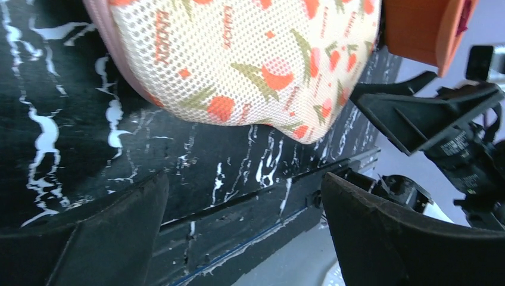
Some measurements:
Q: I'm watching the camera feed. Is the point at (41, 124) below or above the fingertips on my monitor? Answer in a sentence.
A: In the picture, the point at (41, 124) is above the fingertips.
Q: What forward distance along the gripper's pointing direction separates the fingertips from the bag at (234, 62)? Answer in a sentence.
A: In the pointing direction, the distance still to close between the jaws and the bag is 4.6 cm.
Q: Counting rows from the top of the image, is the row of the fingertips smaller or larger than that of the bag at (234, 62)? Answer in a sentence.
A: The row number is larger for the fingertips.
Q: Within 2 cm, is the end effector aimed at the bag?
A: no
